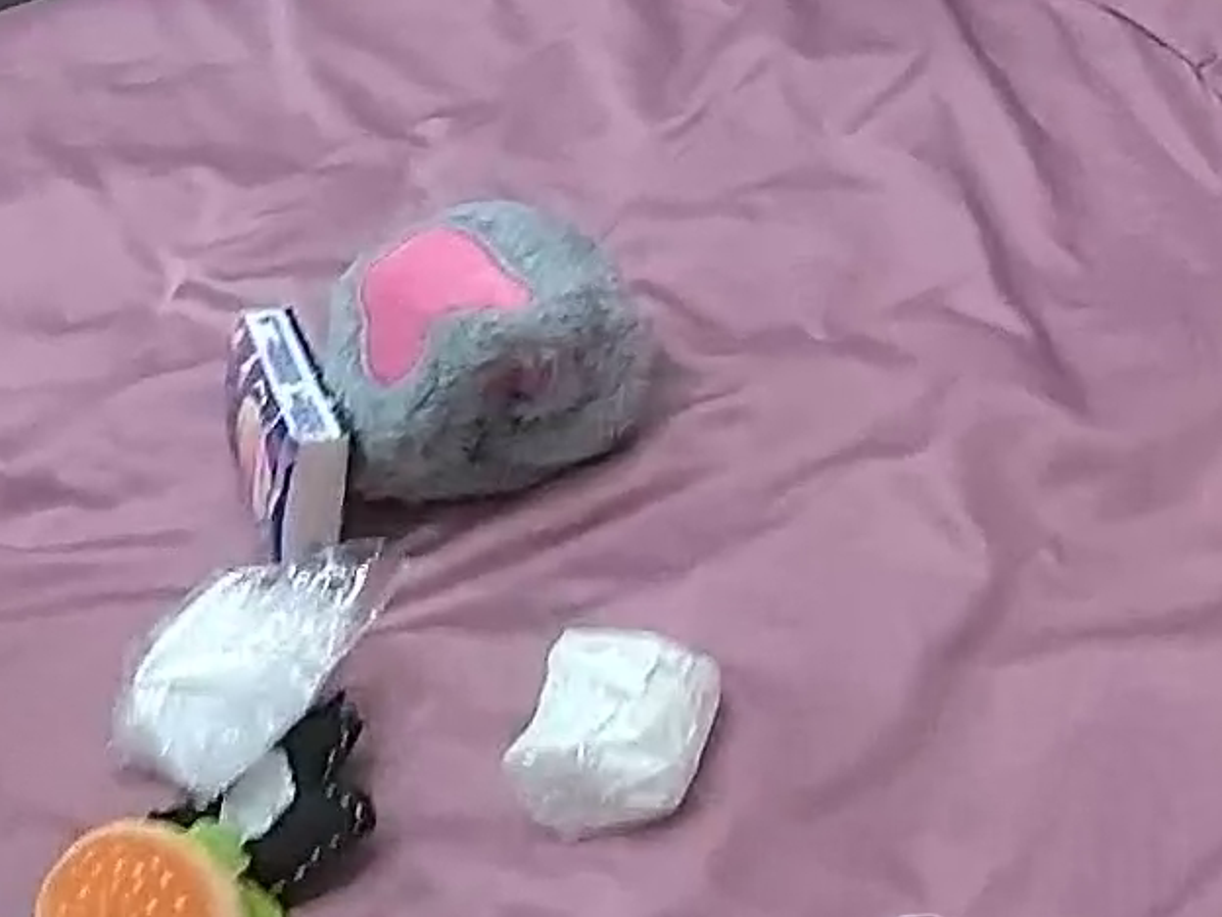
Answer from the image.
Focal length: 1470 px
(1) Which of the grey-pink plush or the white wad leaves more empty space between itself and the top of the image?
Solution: the white wad
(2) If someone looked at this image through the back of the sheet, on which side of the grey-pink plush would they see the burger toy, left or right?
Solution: right
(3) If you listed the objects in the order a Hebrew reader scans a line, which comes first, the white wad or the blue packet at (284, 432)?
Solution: the white wad
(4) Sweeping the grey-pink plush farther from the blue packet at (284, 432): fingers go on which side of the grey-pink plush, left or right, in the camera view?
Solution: left
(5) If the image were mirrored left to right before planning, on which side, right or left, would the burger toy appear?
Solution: right
